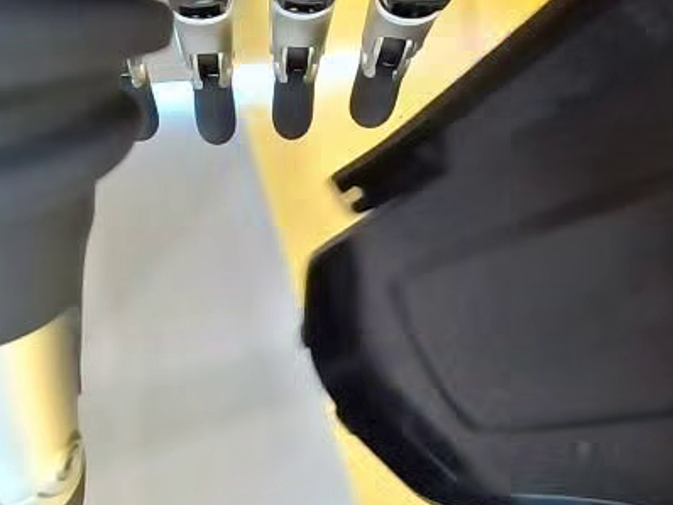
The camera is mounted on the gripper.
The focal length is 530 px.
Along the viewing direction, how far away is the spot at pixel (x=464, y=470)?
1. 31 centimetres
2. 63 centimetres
1
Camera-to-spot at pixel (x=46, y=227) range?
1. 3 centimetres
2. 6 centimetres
2
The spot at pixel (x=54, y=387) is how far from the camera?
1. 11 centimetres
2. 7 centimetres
2
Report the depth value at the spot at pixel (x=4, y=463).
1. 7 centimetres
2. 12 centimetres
1
